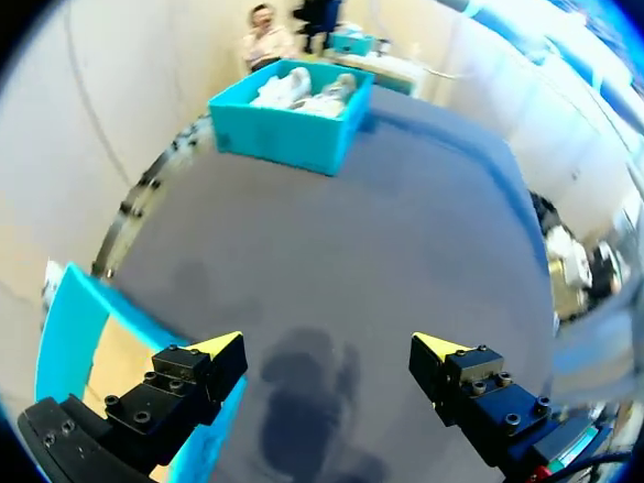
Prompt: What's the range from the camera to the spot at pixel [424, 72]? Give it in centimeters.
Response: 132.7 centimeters.

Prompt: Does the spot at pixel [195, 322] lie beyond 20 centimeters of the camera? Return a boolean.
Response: True

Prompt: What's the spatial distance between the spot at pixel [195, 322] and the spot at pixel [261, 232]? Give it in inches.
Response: 7.5 inches.

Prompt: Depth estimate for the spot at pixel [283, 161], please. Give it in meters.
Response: 0.484 meters.

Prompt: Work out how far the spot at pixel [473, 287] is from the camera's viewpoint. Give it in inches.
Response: 14.6 inches.

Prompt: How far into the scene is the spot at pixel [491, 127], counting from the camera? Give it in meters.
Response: 1.529 meters.

